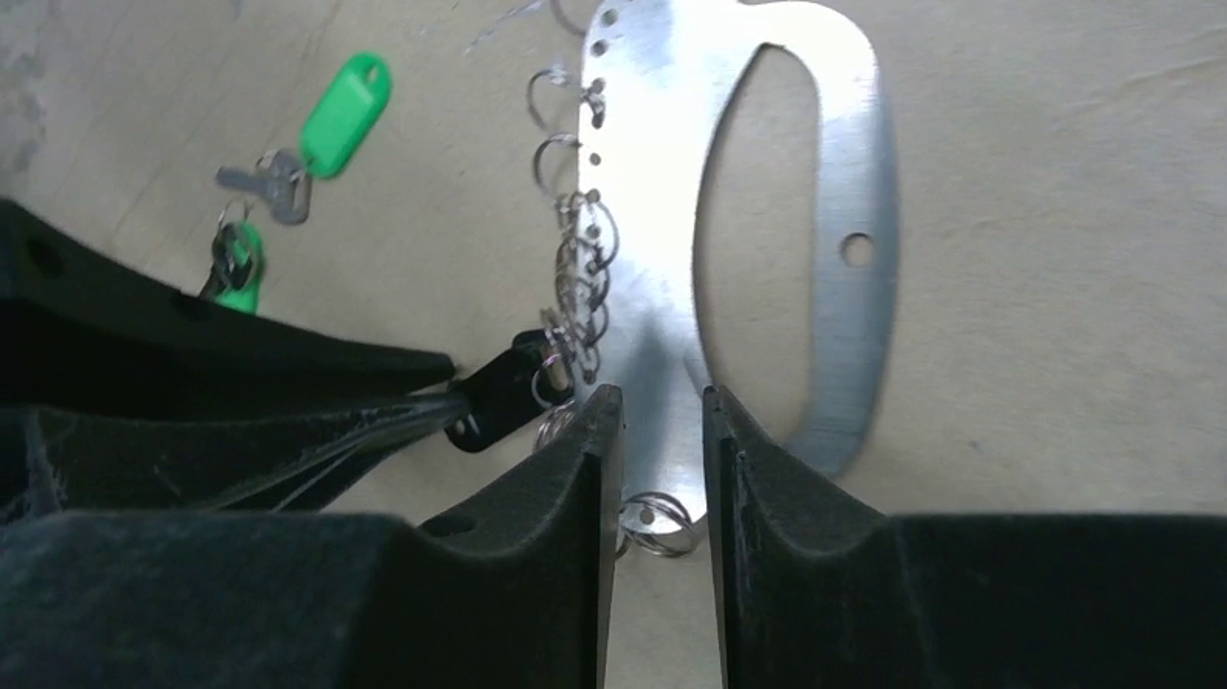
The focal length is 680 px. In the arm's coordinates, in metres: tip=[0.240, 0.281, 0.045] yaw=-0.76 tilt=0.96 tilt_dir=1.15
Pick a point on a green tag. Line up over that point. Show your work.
Green tag: pixel (354, 101)
Going straight down, the gripper lands at: (718, 383)
Gap right in the picture ≈ -0.129 m
Gap up in the picture ≈ 0.090 m
Picture right, in the arm's axes = (cos(yaw), sin(yaw)) = (cos(-0.76), sin(-0.76)) = (0.725, -0.689)
Picture up, in the arm's axes = (-sin(yaw), cos(yaw)) = (0.689, 0.725)
Move = gap right × picture right + gap up × picture up = -0.129 × (0.725, -0.689) + 0.090 × (0.689, 0.725) = (-0.032, 0.154) m
Target = tip + move = (0.240, 0.281) + (-0.032, 0.154) = (0.208, 0.435) m
Distance to move = √((-0.032)² + 0.154²) = 0.157 m
Already lined up (within 0.02 m)? 0.157 ≥ 0.02, so no
